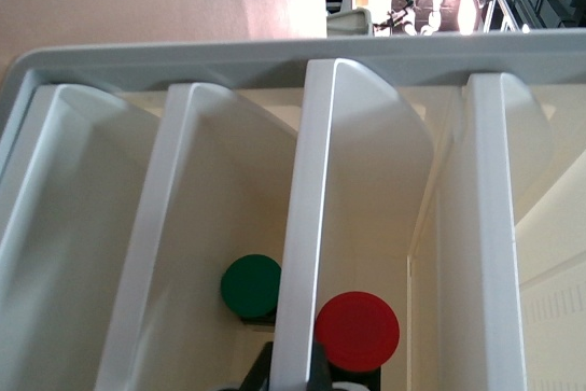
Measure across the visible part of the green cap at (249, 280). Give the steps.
Real size ≈ 4.0 cm
Edges: (245, 322), (253, 255)
Apparent size = √((253 - 245)² + (322 - 255)²) = 67 px
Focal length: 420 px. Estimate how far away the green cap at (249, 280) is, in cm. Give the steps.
Distance = focal length × real size / apparent size = 420 × 4.0 / 67 = 25.1 cm
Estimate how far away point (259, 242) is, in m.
0.302
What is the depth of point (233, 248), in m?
0.253
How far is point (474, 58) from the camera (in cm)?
17.3
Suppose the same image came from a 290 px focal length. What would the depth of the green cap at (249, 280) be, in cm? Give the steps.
Distance = focal length × real size / apparent size = 290 × 4.0 / 67 = 17.3 cm
